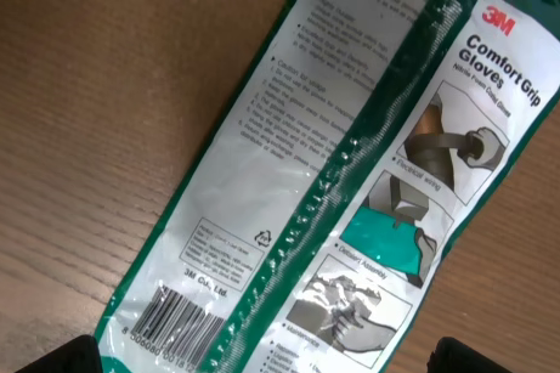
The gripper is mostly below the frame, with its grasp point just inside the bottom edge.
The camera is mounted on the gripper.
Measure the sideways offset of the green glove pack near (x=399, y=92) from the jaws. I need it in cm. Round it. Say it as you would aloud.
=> six centimetres right
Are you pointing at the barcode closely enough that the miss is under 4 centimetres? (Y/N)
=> N
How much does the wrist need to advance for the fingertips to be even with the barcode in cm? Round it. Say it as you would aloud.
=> eight centimetres
